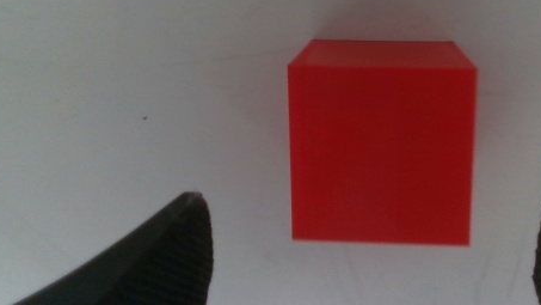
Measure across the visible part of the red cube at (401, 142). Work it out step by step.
True span ≈ 4.5 cm
Endpoints: (289, 141), (473, 143)
Span in pixels = √((473 - 289)² + (143 - 141)²) = 184 px
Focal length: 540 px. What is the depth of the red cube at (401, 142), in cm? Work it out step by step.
Distance from the camera = focal length × true span / span in pixels = 540 × 4.5 / 184 = 13.2 cm
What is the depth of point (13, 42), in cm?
18.8
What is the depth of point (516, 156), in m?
0.186
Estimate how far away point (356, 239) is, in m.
0.138
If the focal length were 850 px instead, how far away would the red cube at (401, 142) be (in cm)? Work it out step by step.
Distance from the camera = focal length × true span / span in pixels = 850 × 4.5 / 184 = 20.8 cm
